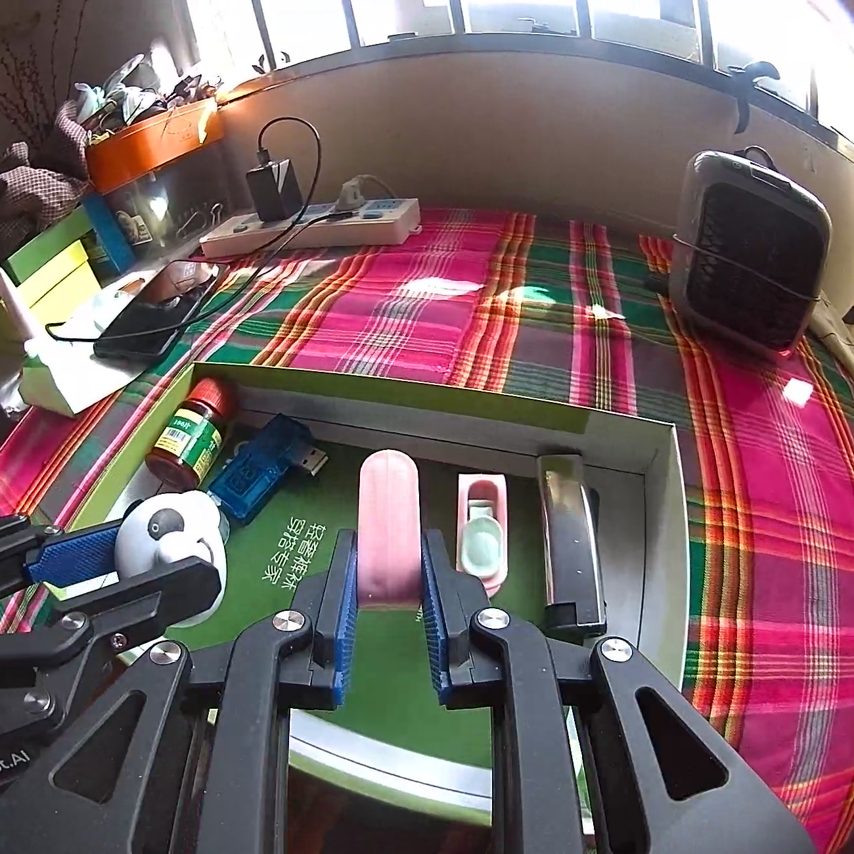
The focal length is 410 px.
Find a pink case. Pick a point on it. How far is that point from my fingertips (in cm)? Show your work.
Where the fingertips would meet: at (387, 552), depth ≈ 12.9 cm
Pink case: at (388, 487), depth ≈ 11.8 cm
Ahead = object depth - fingertip depth = 11.8 - 12.9 = -1.1 cm
Right of the fingertips ≈ 0.0 cm
Down from the fingertips ≈ -2.3 cm
Straight-line distance = √(ahead² + right² + down²) = √((-1.1)² + 0.0² + (-2.3)²) = 2.5 cm
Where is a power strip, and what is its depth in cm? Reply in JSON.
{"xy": [381, 221], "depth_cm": 33.2}
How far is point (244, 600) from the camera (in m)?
0.150
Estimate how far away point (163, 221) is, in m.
0.459
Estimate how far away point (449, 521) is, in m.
0.161
